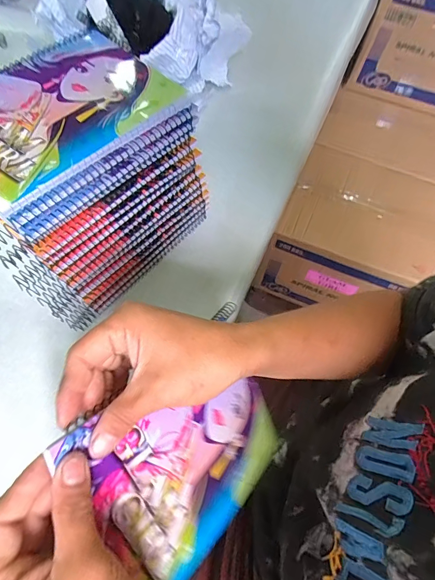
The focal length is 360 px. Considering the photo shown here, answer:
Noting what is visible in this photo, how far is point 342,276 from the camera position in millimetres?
943

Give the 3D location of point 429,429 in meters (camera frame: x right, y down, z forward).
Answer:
(0.129, 0.086, 0.220)

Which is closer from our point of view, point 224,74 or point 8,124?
point 8,124

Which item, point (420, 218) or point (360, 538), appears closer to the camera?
point (360, 538)

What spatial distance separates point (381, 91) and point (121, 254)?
1109mm

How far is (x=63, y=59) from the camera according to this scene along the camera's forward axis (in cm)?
35.9

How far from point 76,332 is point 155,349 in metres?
0.21

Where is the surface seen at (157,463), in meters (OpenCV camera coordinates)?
(-0.041, 0.119, 0.238)

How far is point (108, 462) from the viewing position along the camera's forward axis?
212 mm

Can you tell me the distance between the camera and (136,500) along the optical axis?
22.2 centimetres

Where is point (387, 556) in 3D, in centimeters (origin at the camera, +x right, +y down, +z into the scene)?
(9.0, 14.3, 18.7)

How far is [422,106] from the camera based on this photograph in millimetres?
1123

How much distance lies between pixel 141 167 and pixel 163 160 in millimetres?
30

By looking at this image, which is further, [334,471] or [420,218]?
[420,218]

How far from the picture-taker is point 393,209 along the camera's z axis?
951 millimetres

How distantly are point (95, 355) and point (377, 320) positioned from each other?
22.3 centimetres

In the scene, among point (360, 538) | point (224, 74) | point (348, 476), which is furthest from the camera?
point (224, 74)

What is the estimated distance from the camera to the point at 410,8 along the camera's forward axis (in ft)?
3.12

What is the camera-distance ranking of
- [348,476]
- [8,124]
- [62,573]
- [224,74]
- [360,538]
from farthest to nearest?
[224,74] → [8,124] → [348,476] → [360,538] → [62,573]

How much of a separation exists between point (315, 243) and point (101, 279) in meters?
0.66

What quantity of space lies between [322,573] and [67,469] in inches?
7.11

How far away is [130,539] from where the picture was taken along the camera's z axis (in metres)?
0.22

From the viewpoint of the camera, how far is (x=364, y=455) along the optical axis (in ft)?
0.83
